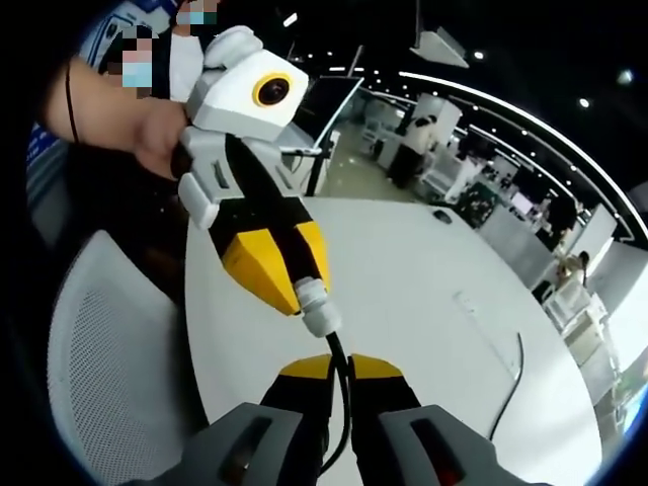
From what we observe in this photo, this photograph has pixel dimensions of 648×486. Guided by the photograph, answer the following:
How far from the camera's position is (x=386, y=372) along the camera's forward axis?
0.081 meters

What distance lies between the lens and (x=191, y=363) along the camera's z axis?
21.9cm

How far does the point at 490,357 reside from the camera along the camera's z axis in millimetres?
354

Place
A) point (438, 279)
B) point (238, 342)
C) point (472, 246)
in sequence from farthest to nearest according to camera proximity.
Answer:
1. point (472, 246)
2. point (438, 279)
3. point (238, 342)

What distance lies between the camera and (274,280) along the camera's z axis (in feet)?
0.339

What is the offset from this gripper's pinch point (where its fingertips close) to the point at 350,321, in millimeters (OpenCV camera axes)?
(25, 58, 225)

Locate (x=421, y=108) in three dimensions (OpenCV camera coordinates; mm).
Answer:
(2206, -3572, 4170)

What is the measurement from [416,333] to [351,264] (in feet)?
0.656

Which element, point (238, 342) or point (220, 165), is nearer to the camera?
point (220, 165)

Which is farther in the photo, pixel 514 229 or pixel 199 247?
pixel 514 229

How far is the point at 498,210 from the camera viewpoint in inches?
33.96

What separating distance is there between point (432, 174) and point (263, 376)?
2.848m

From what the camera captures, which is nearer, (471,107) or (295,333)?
(295,333)

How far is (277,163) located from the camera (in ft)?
0.500

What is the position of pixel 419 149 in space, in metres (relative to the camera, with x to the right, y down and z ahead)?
(1.387, -1.645, 2.980)

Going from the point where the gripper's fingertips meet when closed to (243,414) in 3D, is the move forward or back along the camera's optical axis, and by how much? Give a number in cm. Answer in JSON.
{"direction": "back", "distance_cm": 7.8}

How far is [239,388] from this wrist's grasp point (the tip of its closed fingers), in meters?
0.191

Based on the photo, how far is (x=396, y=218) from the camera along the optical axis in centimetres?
71.4

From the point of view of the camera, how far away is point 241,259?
3.92 inches

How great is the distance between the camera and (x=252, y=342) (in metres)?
0.270

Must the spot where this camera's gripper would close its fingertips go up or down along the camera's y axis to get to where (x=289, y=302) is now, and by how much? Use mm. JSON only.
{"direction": "up", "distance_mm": 36}

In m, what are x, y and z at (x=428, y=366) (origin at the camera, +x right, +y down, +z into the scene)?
(0.169, 0.204, 0.315)

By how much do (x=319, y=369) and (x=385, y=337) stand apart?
29.1cm

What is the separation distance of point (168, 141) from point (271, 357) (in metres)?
0.280

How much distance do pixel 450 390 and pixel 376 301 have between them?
0.231 m

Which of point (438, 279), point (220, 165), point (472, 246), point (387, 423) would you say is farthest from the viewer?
point (472, 246)

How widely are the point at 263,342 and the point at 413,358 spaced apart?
0.819 ft
